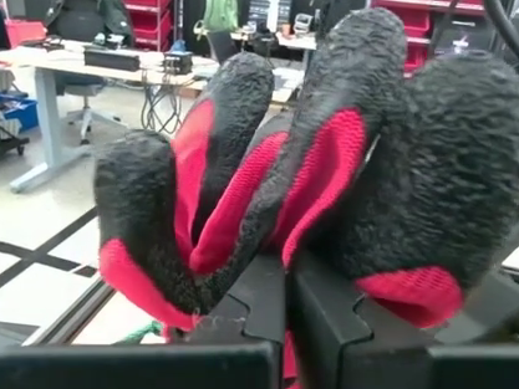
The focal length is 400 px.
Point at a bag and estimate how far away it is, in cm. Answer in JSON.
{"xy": [222, 14], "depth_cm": 340.5}
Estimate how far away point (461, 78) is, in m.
0.083
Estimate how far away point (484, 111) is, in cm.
8.0
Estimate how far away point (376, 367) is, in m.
0.048
